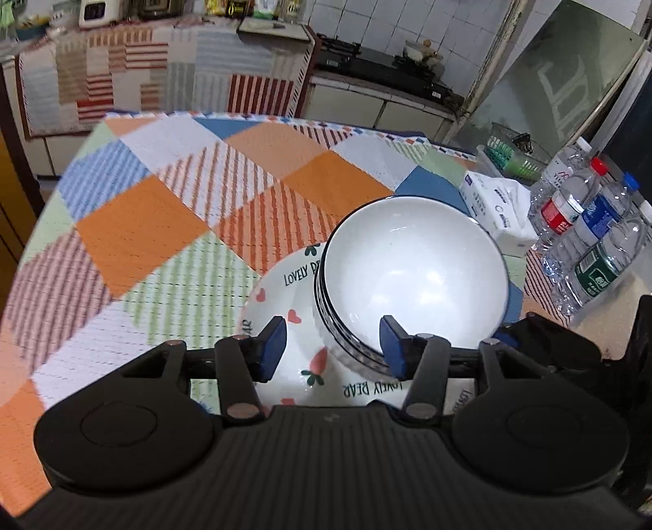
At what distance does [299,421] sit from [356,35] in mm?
1713

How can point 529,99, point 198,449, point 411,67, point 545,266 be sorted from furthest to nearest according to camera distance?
point 411,67, point 529,99, point 545,266, point 198,449

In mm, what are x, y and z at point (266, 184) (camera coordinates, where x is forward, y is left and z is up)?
(376, 80, 87)

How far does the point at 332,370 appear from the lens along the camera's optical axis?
225 millimetres

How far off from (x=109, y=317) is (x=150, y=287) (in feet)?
0.165

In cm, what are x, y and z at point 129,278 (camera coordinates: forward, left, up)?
(24.4, 19.0, -2.5)

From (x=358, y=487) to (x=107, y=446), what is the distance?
50 mm

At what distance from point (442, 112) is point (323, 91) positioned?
0.582 metres

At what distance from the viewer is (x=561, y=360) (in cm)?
14.9

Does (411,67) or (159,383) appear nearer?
(159,383)

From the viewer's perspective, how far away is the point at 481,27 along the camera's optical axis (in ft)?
3.624

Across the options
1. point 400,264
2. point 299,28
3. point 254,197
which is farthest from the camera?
point 299,28

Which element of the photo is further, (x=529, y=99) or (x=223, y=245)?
(x=529, y=99)

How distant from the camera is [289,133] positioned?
467 mm

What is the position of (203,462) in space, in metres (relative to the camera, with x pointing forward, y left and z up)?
(0.043, 0.023, -0.039)

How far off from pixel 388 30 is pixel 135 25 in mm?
1242

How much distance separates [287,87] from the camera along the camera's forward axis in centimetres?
109.0

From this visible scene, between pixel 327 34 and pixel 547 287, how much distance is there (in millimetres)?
1507

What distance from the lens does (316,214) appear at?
363 mm

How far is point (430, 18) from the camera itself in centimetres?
123.3

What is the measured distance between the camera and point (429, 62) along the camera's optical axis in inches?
48.29

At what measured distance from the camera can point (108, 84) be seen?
0.839 meters

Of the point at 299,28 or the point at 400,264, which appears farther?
the point at 299,28
